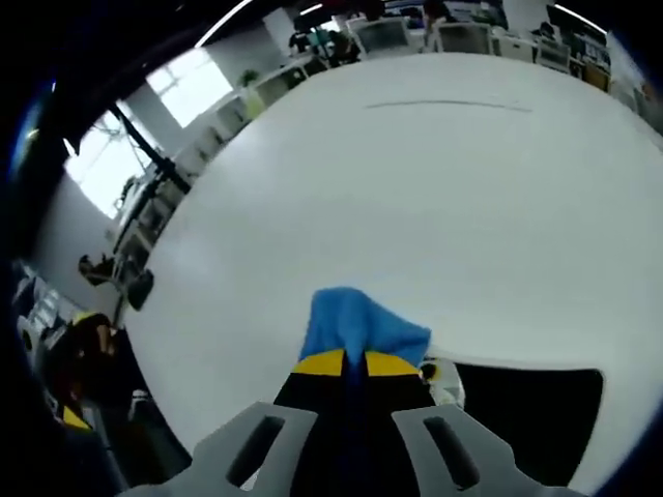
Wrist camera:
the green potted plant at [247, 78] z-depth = 292.9 centimetres
